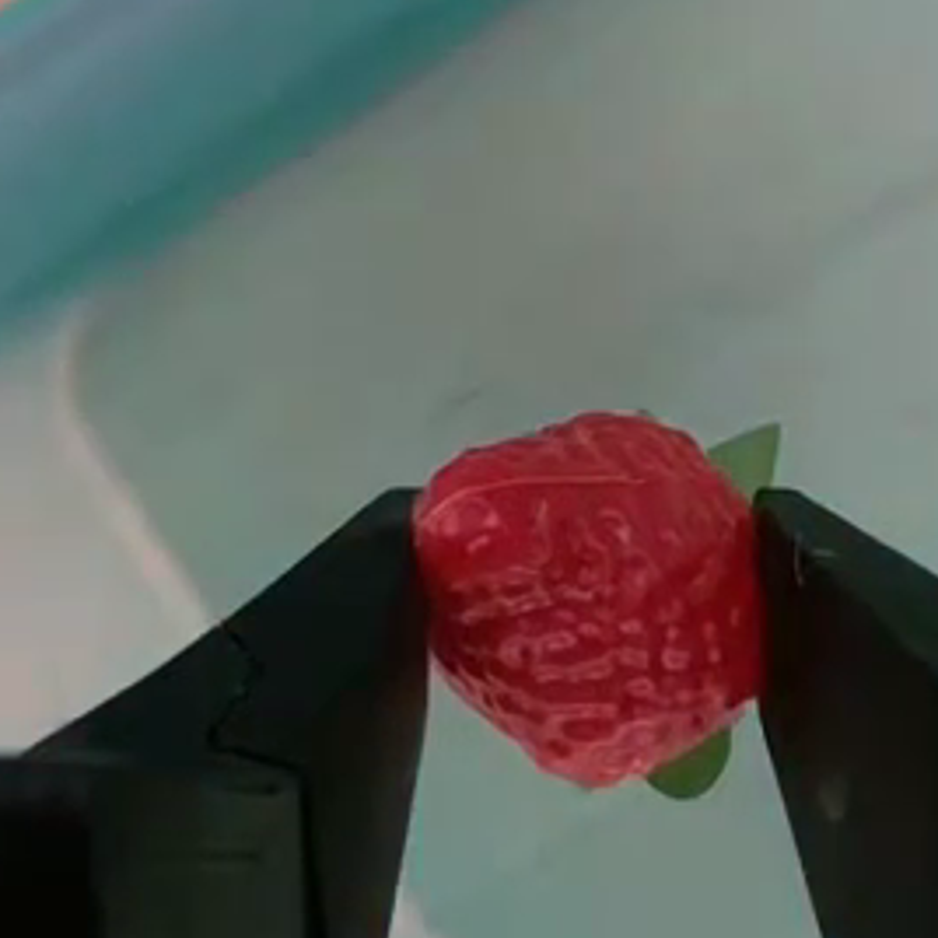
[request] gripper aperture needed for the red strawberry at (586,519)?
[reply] Just about 0.028 m.
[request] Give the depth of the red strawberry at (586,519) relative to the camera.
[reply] 0.091 m or so.
